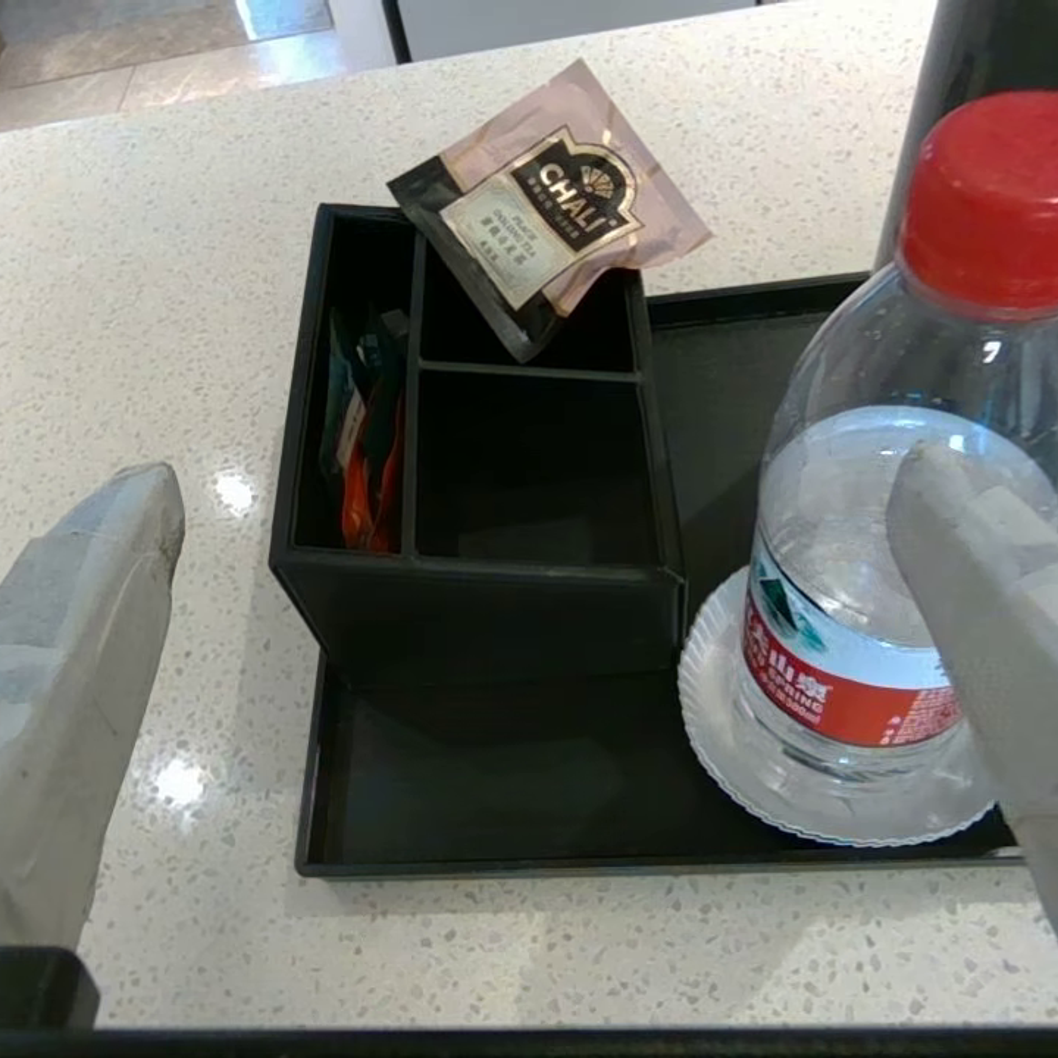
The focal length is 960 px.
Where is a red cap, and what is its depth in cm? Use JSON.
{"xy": [1039, 163], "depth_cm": 14.2}
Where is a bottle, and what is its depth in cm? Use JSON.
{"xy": [954, 362], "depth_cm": 16.7}
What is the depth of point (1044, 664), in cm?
8.9
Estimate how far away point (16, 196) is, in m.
0.635
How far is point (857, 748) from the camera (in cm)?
25.4
